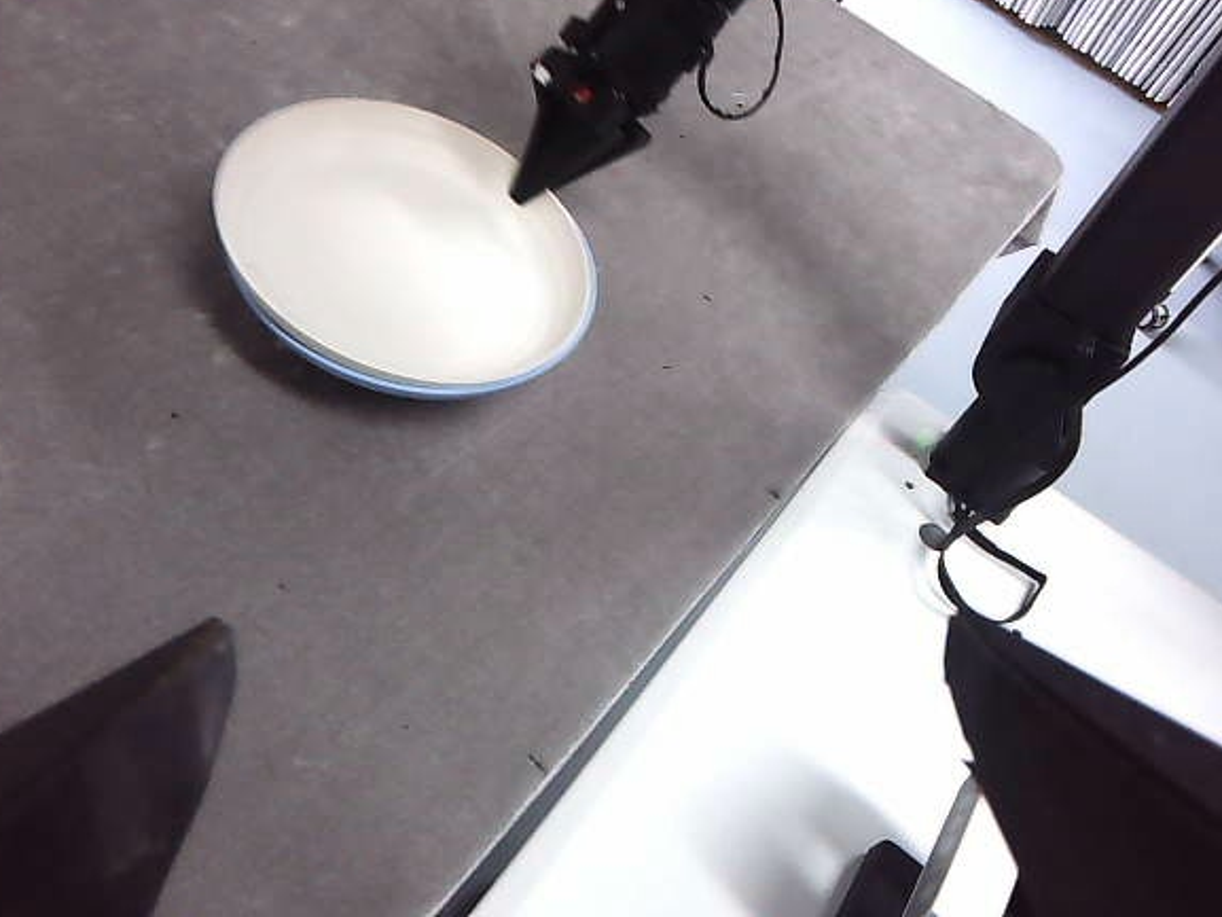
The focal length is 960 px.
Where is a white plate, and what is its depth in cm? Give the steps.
Position in the image: (382, 248)
Edges: (217, 177), (587, 325)
Size in the image = √((587 − 217)² + (325 − 177)²) = 399 px
Real size ≈ 21.2 cm
Depth = focal length × real size / size in the image = 960 × 21.2 / 399 = 51.0 cm
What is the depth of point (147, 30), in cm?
67.0
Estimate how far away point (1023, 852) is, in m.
0.103
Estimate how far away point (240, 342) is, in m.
0.519
